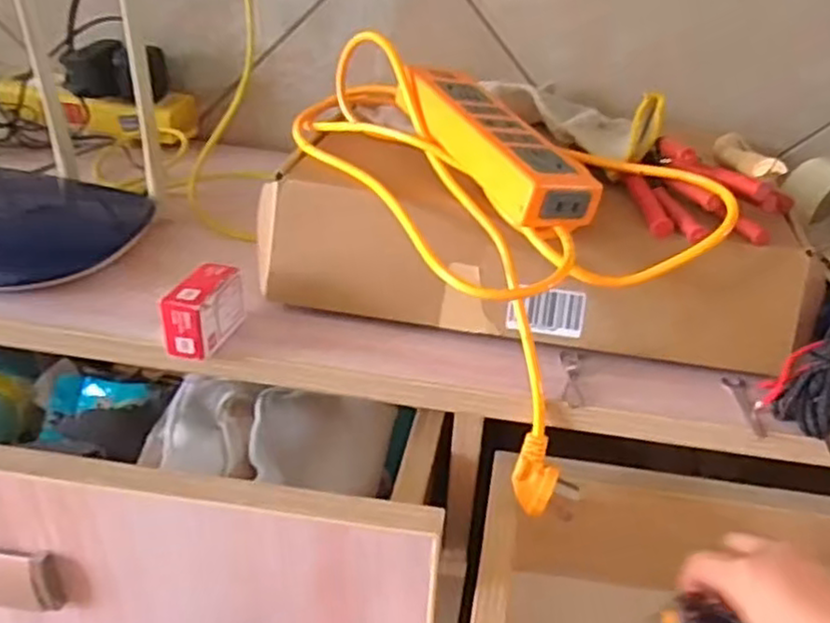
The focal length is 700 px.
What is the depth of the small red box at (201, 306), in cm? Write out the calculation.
Edge pixels: (204, 263), (203, 360)
Actual size: about 6.0 cm
Size in the image = sqrt((204 - 203)^2 + (360 - 263)^2) = 97 px
Distance = focal length * actual size / size in the image = 700 * 6.0 / 97 = 43.3 cm
